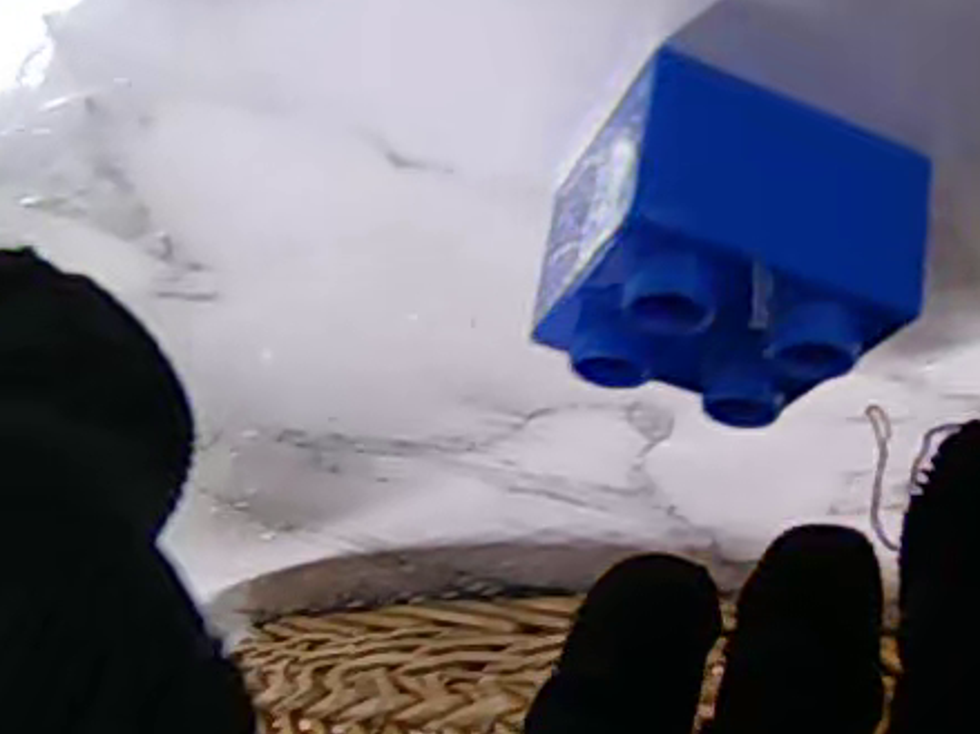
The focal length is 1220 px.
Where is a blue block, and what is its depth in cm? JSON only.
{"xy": [740, 237], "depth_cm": 11.4}
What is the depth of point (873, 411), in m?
0.187
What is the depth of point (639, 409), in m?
0.199
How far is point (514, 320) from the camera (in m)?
0.174
